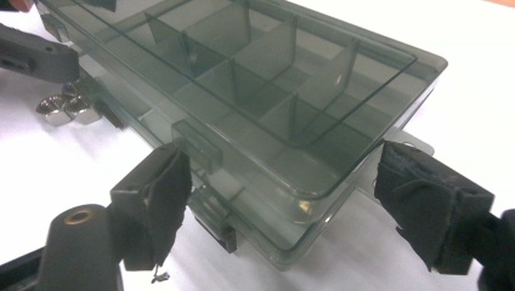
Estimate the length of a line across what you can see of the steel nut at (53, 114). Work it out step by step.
True span ≈ 2.2 cm
Opposite edges: (49, 98), (57, 126)
Span in the image = sqrt((57 - 49)^2 + (126 - 98)^2) = 29 px
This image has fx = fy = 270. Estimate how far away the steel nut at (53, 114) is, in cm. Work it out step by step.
Depth = focal length * true span / span in the image = 270 * 2.2 / 29 = 20.5 cm
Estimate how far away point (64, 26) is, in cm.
15.6
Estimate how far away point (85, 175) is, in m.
0.165
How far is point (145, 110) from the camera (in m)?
0.120
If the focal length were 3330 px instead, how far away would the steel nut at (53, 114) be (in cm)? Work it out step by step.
Depth = focal length * true span / span in the image = 3330 * 2.2 / 29 = 252.6 cm
